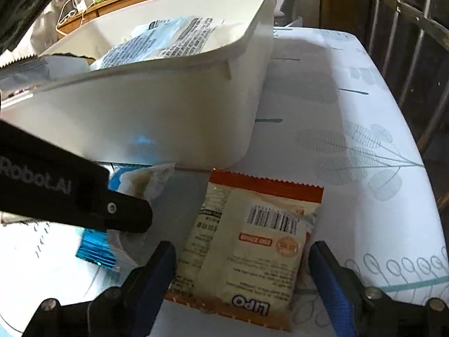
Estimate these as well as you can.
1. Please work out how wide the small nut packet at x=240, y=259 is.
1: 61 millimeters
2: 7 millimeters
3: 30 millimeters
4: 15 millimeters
1
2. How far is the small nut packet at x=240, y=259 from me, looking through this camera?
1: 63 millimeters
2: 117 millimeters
2
